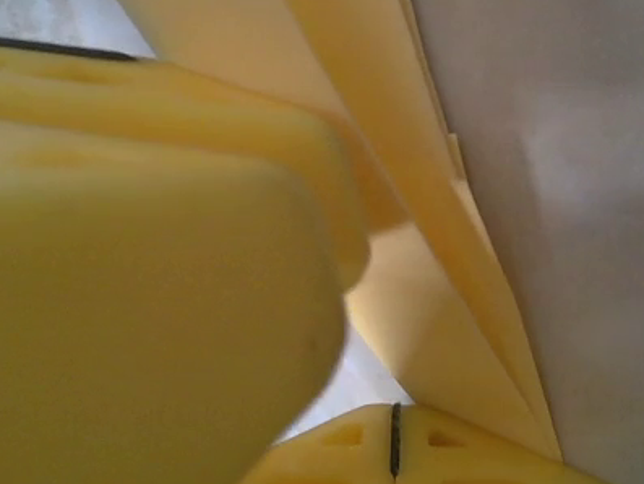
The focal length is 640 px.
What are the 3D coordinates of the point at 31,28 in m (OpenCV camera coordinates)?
(-0.100, -0.074, 0.227)

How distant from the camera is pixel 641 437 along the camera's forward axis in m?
0.061

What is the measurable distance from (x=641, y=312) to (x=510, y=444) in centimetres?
2.8

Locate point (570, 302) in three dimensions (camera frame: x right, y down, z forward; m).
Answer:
(0.025, 0.006, 0.062)

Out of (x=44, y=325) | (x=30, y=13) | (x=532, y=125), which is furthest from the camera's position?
(x=30, y=13)

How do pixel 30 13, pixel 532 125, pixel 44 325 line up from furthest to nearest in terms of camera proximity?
pixel 30 13 → pixel 532 125 → pixel 44 325

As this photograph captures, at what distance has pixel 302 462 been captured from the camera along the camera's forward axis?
0.075 meters

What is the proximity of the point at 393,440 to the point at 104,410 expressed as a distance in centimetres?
5.1

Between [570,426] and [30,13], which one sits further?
[30,13]

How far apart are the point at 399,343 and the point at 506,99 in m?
0.038

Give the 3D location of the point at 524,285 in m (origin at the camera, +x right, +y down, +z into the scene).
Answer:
(0.022, 0.005, 0.067)

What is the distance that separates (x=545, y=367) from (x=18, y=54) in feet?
0.220

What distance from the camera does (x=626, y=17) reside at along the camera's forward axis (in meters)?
0.046

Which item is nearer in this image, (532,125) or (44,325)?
(44,325)

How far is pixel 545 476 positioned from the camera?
0.069m

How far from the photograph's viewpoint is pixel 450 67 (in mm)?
64

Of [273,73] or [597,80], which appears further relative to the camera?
[273,73]

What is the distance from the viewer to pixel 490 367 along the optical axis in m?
0.072

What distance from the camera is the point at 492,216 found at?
0.067m

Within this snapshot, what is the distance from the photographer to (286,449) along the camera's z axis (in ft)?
0.258

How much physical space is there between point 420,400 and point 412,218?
1.26 inches

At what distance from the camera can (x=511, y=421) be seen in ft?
0.243
